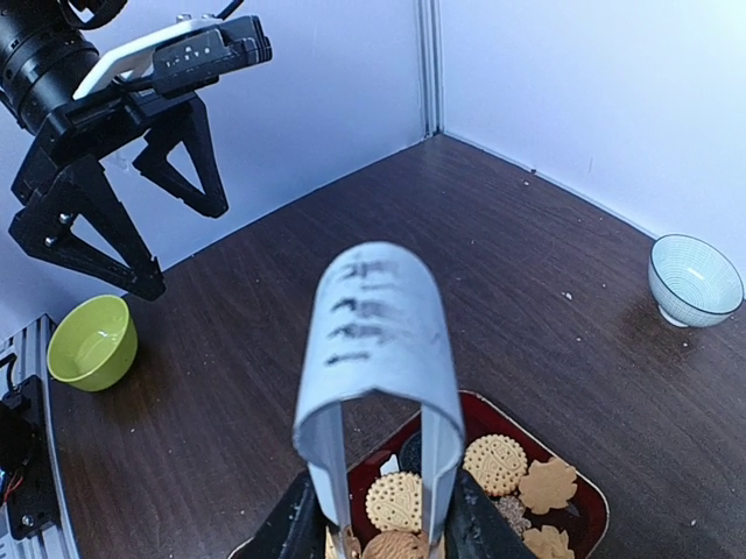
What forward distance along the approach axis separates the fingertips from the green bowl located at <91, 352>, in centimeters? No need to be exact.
23 centimeters.
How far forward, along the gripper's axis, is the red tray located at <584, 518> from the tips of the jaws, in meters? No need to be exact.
0.07 meters.
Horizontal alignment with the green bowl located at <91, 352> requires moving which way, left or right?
Left.
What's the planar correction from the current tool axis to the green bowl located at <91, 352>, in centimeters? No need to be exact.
33 centimeters to the left, 13 centimeters down.
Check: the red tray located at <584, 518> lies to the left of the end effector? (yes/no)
No.
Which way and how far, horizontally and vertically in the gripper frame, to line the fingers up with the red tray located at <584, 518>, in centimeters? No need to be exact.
14 centimeters to the right, 16 centimeters down.
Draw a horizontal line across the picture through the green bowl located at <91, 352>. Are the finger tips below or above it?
Below.
